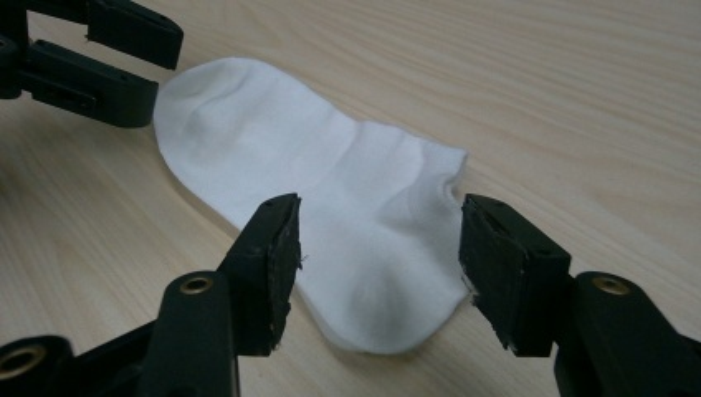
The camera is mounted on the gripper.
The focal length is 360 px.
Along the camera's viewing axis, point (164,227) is 0.18 metres out.
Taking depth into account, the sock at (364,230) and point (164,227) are 0.10 metres apart.
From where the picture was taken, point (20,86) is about 0.13 metres away.
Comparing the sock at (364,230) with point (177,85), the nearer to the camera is the sock at (364,230).
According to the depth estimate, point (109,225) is 0.18 metres from the camera.
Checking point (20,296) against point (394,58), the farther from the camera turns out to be point (394,58).
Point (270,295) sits 0.07 metres from the camera.
